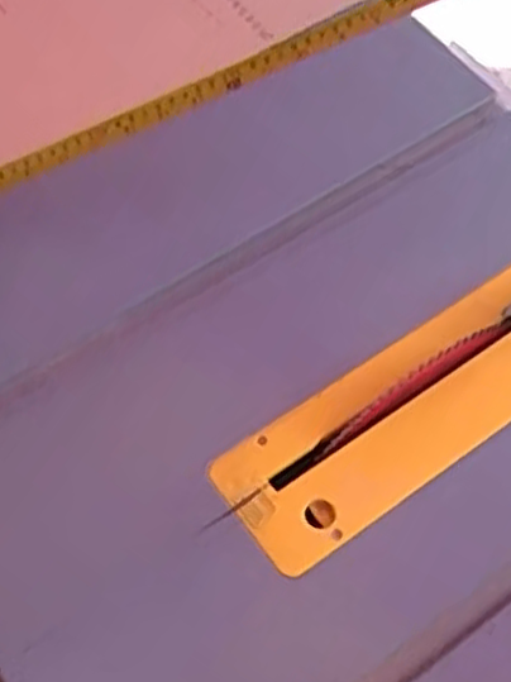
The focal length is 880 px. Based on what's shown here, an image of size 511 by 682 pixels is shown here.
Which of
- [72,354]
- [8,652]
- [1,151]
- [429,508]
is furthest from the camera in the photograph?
[1,151]

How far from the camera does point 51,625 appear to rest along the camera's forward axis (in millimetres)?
529

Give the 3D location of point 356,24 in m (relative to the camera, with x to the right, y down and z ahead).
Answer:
(0.068, -0.211, 0.602)

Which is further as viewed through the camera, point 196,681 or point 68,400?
point 68,400

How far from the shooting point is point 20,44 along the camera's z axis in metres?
0.809

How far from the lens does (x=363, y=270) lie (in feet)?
2.217

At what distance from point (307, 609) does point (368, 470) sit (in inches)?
3.92

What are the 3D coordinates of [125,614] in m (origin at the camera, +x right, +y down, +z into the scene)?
(-0.080, 0.169, 0.539)

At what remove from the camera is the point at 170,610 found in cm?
54.1

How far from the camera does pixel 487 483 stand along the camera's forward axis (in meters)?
0.579

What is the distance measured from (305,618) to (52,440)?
0.206 metres

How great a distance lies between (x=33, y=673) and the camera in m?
0.514

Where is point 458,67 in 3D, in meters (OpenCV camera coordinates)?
(0.180, -0.241, 0.791)

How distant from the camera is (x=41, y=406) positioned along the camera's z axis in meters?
0.618

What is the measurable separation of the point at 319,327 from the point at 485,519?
17.9 centimetres

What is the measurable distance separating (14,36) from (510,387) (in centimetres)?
53.4

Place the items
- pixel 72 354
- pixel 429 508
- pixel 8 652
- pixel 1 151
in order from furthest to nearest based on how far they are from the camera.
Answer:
pixel 1 151
pixel 72 354
pixel 429 508
pixel 8 652

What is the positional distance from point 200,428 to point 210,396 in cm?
2.7

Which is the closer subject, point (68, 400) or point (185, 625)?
point (185, 625)

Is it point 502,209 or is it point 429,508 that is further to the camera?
point 502,209

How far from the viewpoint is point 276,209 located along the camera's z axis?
0.778m

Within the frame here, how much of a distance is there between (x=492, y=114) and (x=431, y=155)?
6.7 cm

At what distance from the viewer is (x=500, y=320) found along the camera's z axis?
61.7cm
